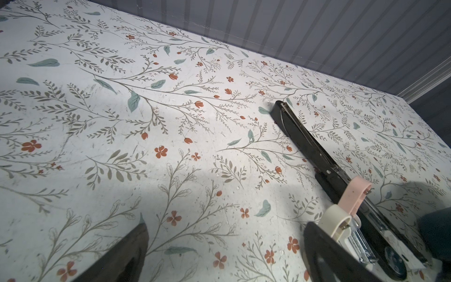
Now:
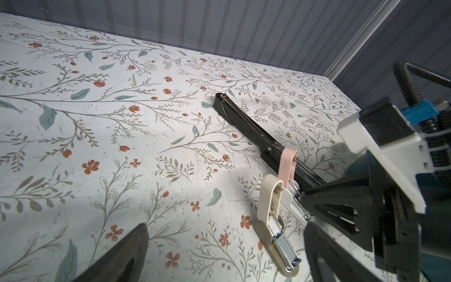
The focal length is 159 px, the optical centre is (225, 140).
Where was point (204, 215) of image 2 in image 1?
[252, 224]
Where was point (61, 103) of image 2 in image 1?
[144, 90]
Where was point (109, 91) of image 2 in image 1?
[180, 85]
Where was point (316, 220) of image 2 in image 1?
[375, 269]
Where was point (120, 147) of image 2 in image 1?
[185, 139]
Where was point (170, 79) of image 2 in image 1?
[232, 79]
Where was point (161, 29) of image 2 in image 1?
[228, 29]
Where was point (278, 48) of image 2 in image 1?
[348, 58]
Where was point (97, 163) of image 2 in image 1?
[166, 149]
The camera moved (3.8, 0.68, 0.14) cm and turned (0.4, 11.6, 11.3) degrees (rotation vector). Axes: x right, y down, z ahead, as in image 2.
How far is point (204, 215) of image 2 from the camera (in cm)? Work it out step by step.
In image 1: (252, 224)
Lens distortion: small, but non-square pixels can throw off triangulation
Estimated depth ≈ 19.5 cm
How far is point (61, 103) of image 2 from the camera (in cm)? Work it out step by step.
In image 1: (144, 90)
Lens distortion: small
Corrected for the turn = (144, 90) rotated by (-0.4, -11.6, -11.3) degrees = (89, 107)
Parallax in x = 89 − 61 = 28 px
Pixels from centre = 89 − 225 = -136 px
Depth = (focal length × move right − pixels from centre × move ahead) ÷ parallax = (159 × 3.8 − (-136) × 0.14) ÷ 28 = (604.2 − (-19.04)) ÷ 28 = 623.24 ÷ 28 = 22.3 cm
